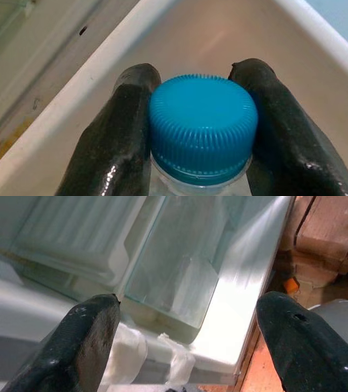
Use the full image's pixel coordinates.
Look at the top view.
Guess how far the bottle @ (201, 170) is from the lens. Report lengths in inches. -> around 2.6 in
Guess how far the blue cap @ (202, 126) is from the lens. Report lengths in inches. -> around 2.6 in
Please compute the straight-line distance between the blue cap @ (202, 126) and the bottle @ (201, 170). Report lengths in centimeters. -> around 1.1 cm
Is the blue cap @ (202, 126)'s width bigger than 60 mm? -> no
